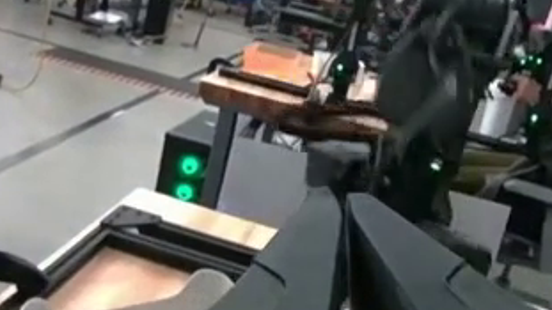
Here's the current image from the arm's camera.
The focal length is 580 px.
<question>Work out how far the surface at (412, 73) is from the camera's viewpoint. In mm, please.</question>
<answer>415 mm</answer>
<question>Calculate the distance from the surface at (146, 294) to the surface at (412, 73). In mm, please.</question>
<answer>406 mm</answer>
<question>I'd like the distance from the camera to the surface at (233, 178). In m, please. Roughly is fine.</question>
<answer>1.67 m</answer>
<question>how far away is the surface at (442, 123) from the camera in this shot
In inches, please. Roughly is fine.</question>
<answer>16 in</answer>
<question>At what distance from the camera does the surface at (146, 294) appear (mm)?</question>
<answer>657 mm</answer>
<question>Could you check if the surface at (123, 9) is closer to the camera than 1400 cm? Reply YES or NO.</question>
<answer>YES</answer>
